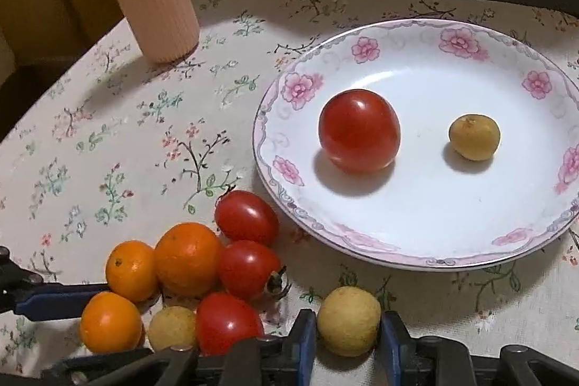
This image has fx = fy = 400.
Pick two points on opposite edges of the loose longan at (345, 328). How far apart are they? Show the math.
True size ≈ 2.8 cm
Edge pixels: (340, 356), (355, 286)
Apparent size = √((355 − 340)² + (356 − 286)²) = 72 px
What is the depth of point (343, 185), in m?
0.205
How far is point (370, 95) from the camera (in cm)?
18.6
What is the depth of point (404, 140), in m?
0.218
